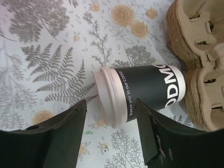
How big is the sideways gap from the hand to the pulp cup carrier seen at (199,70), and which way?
It's 12.0 centimeters right.
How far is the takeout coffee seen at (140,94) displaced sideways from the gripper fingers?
3.6 centimeters right, roughly.
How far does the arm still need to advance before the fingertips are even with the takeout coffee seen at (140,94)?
1.9 centimeters more.
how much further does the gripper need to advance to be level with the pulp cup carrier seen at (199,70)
I'd say 5.4 centimeters.
